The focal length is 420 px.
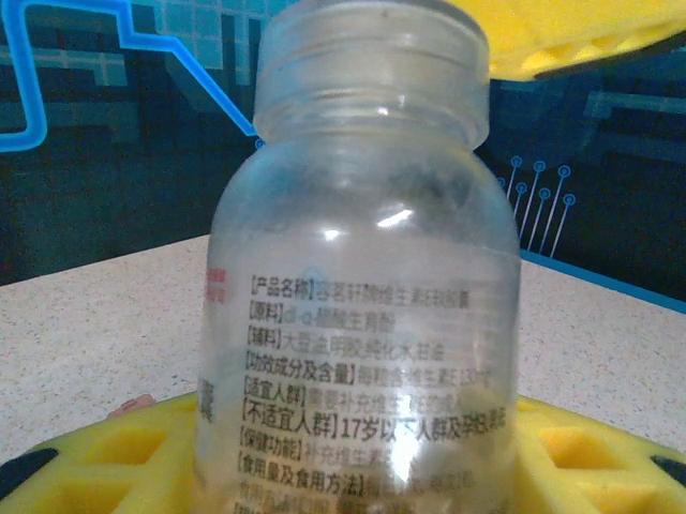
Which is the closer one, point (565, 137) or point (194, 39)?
point (194, 39)

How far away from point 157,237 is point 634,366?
576 mm

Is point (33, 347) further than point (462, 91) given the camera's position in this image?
Yes

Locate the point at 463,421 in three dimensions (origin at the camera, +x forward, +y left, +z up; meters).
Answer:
(0.049, -0.014, -0.019)

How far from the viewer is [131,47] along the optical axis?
0.470 metres

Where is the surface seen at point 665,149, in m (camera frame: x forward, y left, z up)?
(0.531, -0.414, 0.138)

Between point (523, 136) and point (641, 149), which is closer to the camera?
point (641, 149)

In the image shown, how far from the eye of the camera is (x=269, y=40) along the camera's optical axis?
0.062m

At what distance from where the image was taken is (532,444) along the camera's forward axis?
2.62 inches

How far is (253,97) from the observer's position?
0.607 meters

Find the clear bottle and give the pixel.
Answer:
(359,269)

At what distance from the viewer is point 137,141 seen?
0.506 m

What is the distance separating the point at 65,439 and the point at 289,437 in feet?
0.145

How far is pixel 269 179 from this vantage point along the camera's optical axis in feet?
0.182

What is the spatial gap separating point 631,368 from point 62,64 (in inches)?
25.56

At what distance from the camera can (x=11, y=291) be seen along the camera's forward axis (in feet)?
1.442

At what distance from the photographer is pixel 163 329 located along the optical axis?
1.313 ft

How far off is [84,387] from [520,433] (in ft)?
1.160
